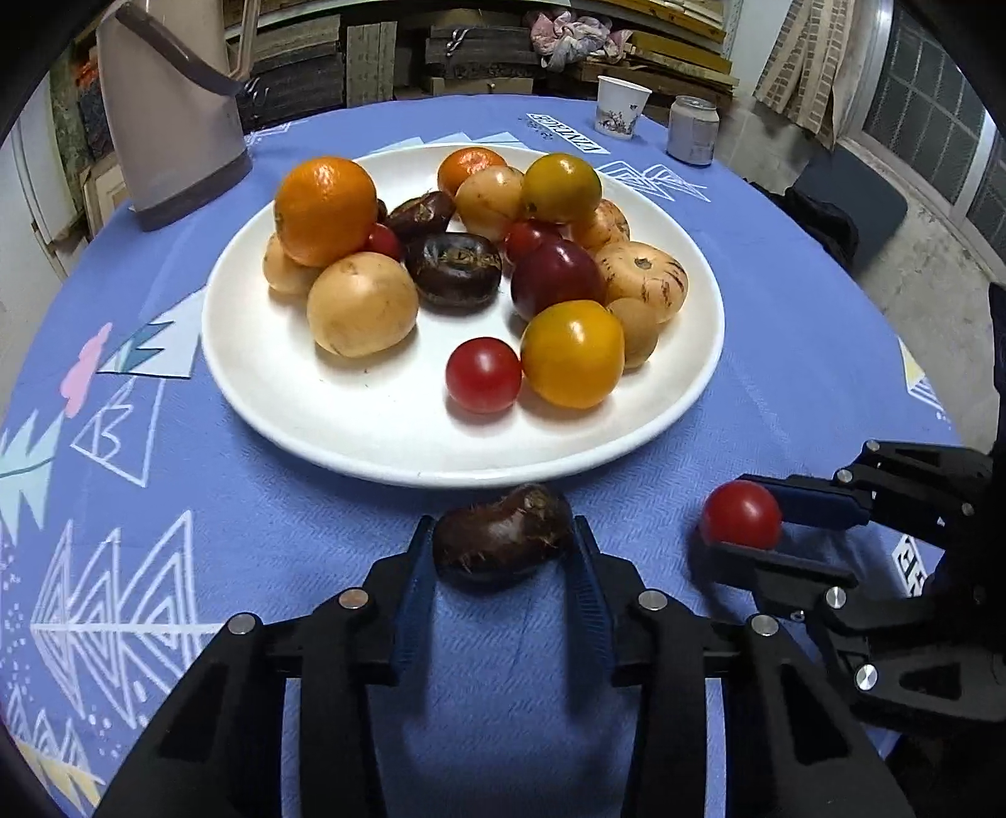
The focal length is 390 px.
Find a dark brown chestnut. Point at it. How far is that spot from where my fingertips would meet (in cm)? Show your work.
Where the fingertips would meet: pixel (503, 529), depth ≈ 13.1 cm
Dark brown chestnut: pixel (503, 544), depth ≈ 9.1 cm
Forward = object depth − fingertip depth = 9.1 − 13.1 = -4.0 cm
Right of the fingertips ≈ 0.0 cm
Down from the fingertips ≈ -0.7 cm
Distance = √(forward² + right² + down²) = √((-4.0)² + 0.0² + (-0.7)²) = 4.1 cm
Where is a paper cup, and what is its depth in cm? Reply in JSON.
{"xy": [619, 104], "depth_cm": 34.4}
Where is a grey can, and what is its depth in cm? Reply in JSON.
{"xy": [691, 129], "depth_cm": 32.6}
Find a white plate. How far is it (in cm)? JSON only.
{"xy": [352, 434], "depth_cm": 12.4}
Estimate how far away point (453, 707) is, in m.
0.097
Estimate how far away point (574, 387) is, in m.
0.127
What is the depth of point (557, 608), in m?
0.117
